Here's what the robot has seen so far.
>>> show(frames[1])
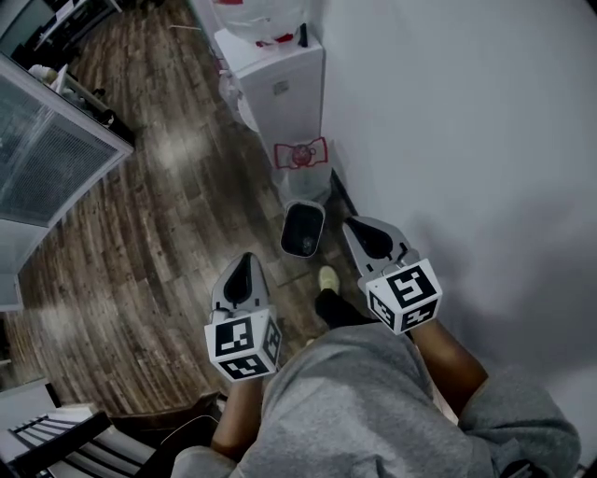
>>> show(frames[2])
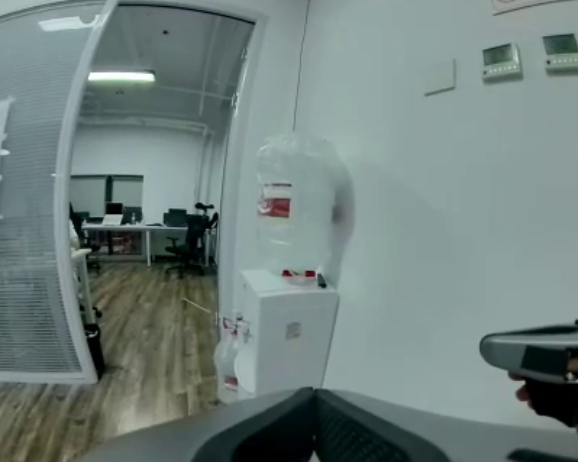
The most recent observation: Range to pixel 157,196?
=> 419.7 centimetres
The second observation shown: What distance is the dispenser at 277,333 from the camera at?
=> 61.7 centimetres
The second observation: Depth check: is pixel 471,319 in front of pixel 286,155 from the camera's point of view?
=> yes
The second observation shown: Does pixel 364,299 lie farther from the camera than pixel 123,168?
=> no
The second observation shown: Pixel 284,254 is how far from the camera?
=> 66.5 centimetres
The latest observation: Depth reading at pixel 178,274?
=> 353.5 centimetres
